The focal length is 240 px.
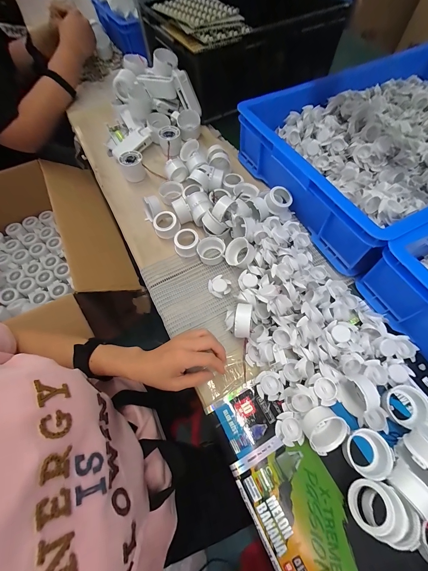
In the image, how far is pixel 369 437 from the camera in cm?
32.7

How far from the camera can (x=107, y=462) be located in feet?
0.74

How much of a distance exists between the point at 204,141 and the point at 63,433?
0.69 m

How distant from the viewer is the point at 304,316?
0.36 metres

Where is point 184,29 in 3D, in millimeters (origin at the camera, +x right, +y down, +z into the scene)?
(-64, -549, 517)

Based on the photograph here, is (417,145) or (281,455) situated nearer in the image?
(281,455)

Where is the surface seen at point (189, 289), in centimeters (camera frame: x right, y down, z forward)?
(-4.5, 0.8, 44.6)

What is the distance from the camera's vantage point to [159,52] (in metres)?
0.59

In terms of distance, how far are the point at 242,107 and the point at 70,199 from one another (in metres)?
0.61

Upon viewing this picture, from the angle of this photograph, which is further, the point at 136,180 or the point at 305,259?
the point at 136,180

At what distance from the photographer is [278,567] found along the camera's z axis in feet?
0.91

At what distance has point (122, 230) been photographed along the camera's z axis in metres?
0.52

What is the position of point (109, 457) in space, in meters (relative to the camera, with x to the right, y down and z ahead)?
(-0.101, 0.166, 0.232)

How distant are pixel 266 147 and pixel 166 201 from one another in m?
0.24

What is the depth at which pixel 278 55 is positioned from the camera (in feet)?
2.10

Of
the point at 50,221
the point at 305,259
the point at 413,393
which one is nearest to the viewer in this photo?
the point at 413,393

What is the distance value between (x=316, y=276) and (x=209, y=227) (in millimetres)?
222

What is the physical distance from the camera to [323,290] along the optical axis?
40.2cm

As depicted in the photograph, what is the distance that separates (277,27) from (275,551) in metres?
0.97

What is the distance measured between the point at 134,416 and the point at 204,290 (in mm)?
242

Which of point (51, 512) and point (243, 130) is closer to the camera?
point (51, 512)

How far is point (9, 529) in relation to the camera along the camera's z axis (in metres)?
0.15

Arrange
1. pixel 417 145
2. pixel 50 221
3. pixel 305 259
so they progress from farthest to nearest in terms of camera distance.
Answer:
1. pixel 50 221
2. pixel 417 145
3. pixel 305 259
